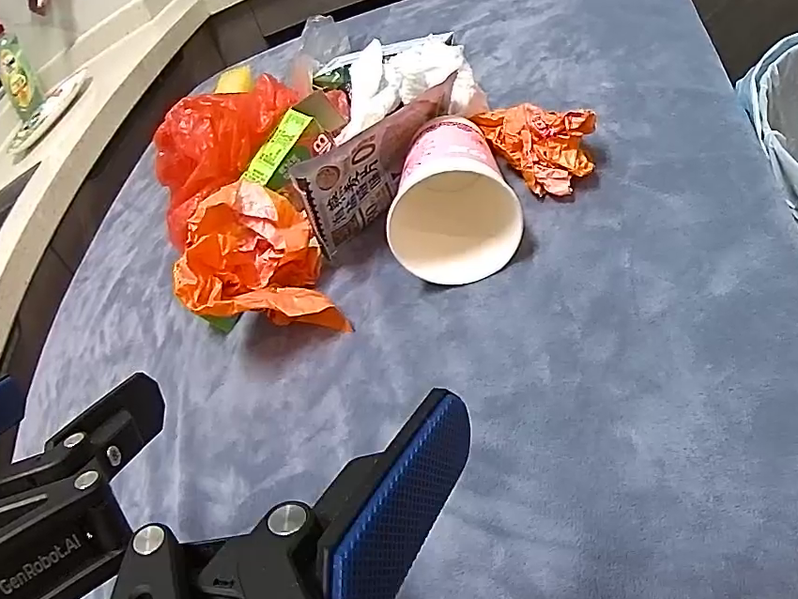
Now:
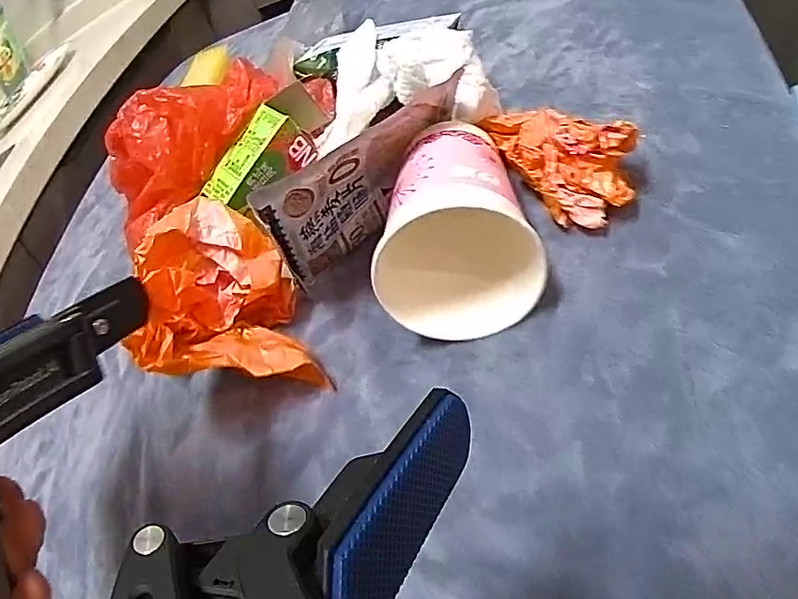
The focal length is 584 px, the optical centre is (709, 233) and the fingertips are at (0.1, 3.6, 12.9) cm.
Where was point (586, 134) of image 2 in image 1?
[554, 120]
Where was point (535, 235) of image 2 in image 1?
[514, 198]
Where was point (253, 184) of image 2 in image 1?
[285, 172]
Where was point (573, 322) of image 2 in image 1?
[544, 267]
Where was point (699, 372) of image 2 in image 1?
[643, 298]
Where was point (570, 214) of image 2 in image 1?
[543, 185]
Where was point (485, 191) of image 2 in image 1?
[475, 161]
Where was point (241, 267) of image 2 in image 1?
[277, 235]
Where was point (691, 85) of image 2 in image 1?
[647, 83]
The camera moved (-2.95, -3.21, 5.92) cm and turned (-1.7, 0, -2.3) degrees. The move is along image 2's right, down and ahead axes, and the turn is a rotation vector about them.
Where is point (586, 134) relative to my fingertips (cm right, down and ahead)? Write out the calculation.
In image 1: (554, 120)
Lens distortion: too large to triangulate
Depth by eye ≈ 25.2 cm
Right of the camera ≈ -5.4 cm
Down from the camera ≈ -4.4 cm
From the fingertips = (right, down, depth) - fingertips = (-5.4, -4.4, 25.2) - (0.1, 3.6, 12.9) = (-5.5, -8.0, 12.3) cm
If I closed now, would that point be between the fingertips? no
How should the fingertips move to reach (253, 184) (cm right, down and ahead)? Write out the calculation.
In image 1: (285, 172)
Lens distortion: too large to triangulate
Depth by eye ≈ 23.3 cm
Right of the camera ≈ -23.6 cm
Down from the camera ≈ -2.5 cm
From the fingertips = (right, down, depth) - fingertips = (-23.6, -2.5, 23.3) - (0.1, 3.6, 12.9) = (-23.7, -6.1, 10.4) cm
If I closed now, would that point be between the fingertips? no
